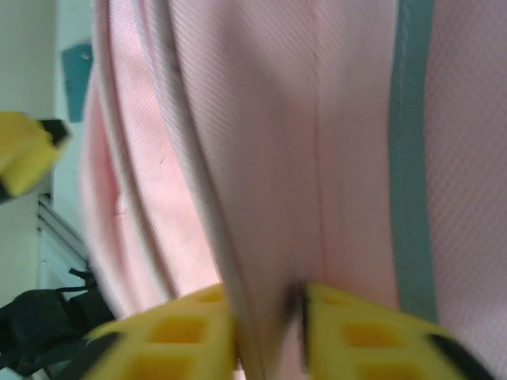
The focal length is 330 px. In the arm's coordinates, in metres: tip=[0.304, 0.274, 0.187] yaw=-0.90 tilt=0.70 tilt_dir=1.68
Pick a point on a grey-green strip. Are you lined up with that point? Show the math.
Grey-green strip: at (408, 221)
Where the gripper would land if lowered vertically: (273, 297)
Error right in the image ≈ 0.027 m
Error up in the image ≈ 0.019 m
Image right, in the arm's axes = (cos(yaw), sin(yaw)) = (cos(-0.90), sin(-0.90)) = (0.622, -0.783)
Image up, in the arm's axes = (-sin(yaw), cos(yaw)) = (0.783, 0.622)
Move = error right × image right + error up × image up = 0.027 × (0.622, -0.783) + 0.019 × (0.783, 0.622) = (0.032, -0.009) m
Target = tip + move = (0.304, 0.274) + (0.032, -0.009) = (0.336, 0.265) m
Distance to move = √(0.032² + (-0.009)²) = 0.033 m
Lined up (within 0.02 m)? 0.033 ≥ 0.02, so no
